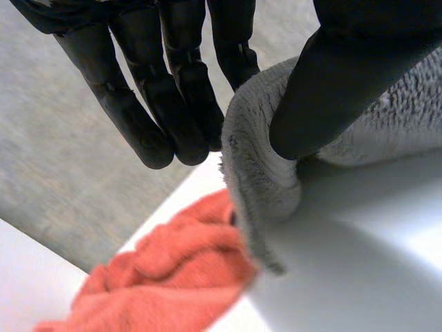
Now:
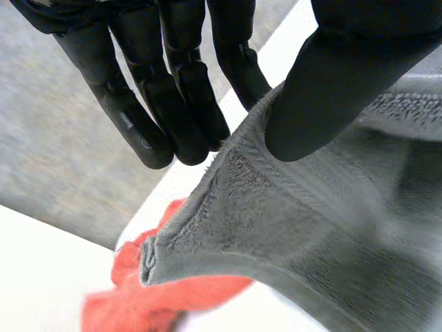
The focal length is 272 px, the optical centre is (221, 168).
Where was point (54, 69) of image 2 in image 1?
[65, 82]
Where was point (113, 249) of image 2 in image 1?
hidden
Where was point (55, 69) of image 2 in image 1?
[67, 83]
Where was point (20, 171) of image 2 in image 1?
[15, 178]
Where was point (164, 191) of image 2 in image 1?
[158, 218]
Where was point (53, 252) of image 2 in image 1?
[25, 268]
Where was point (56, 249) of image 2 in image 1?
[31, 266]
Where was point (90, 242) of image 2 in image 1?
[73, 265]
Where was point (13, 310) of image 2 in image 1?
out of view
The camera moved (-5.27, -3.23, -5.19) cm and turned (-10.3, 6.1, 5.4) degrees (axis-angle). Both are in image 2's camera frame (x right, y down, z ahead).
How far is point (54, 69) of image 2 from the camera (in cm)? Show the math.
Same point in image 1: (65, 82)
Lens distortion: small
Without the rotation = (65, 82) rotated by (10.3, -6.1, -5.4) degrees = (-2, 35)
Disparity in x = -2 - 54 = -56 px
Pixels from centre = -2 - 221 = -223 px
Depth = (focal length * move right - pixels from centre * move ahead) / disparity = (272 * (-5.27) - (-223) * (-5.19)) / (-56) = (-1433.44 - 1157.37) / (-56) = -2590.81 / (-56) = 46.3 cm
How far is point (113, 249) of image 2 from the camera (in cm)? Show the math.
Same point in image 1: hidden, so can't triangulate
Depth ≈ 61.6 cm
